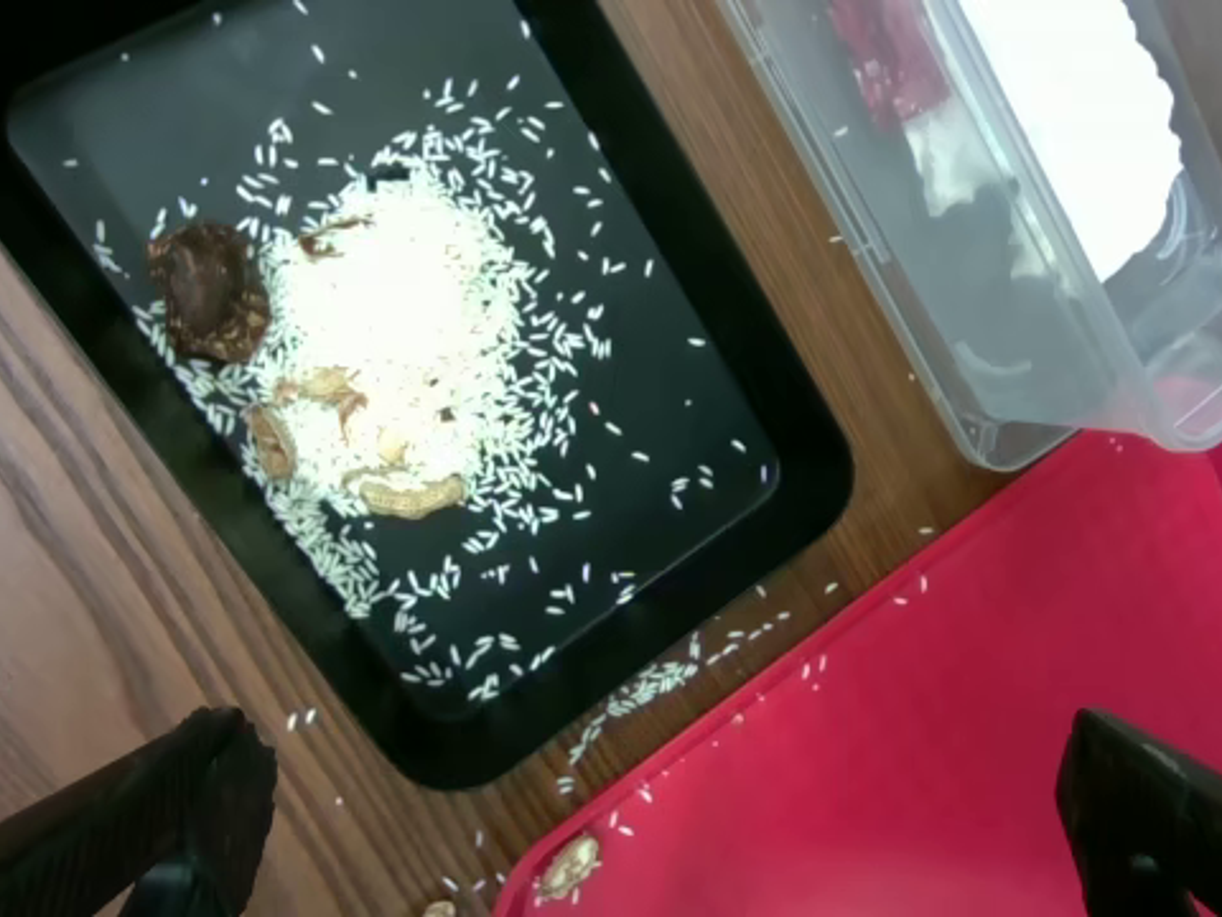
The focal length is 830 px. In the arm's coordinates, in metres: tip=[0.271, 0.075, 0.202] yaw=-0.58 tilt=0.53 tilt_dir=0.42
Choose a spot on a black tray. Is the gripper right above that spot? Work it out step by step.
Black tray: pixel (159, 115)
Going straight down, the gripper lands at: (483, 544)
Offset right in the image: about -0.105 m
Offset up in the image: about 0.140 m
Image right, in the arm's axes = (cos(yaw), sin(yaw)) = (cos(-0.58), sin(-0.58)) = (0.836, -0.548)
Image up, in the arm's axes = (-sin(yaw), cos(yaw)) = (0.548, 0.836)
Move = offset right * image right + offset up * image up = -0.105 * (0.836, -0.548) + 0.140 * (0.548, 0.836) = (-0.011, 0.175) m
New position = tip + move = (0.271, 0.075) + (-0.011, 0.175) = (0.260, 0.250) m
Distance to move = sqrt((-0.011)^2 + 0.175^2) = 0.175 m
Lined up (within 0.02 m)? 0.175 >= 0.02, so no
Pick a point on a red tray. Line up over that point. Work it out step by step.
Red tray: pixel (849, 798)
Going straight down, the gripper lands at: (483, 544)
Offset right in the image: about 0.152 m
Offset up in the image: about -0.111 m
Image right, in the arm's axes = (cos(yaw), sin(yaw)) = (cos(-0.58), sin(-0.58)) = (0.836, -0.548)
Image up, in the arm's axes = (-sin(yaw), cos(yaw)) = (0.548, 0.836)
Move = offset right * image right + offset up * image up = 0.152 * (0.836, -0.548) + (-0.111) * (0.548, 0.836) = (0.066, -0.176) m
New position = tip + move = (0.271, 0.075) + (0.066, -0.176) = (0.337, -0.101) m
Distance to move = sqrt(0.066^2 + (-0.176)^2) = 0.188 m
Already lined up (within 0.02 m)? 0.188 >= 0.02, so no
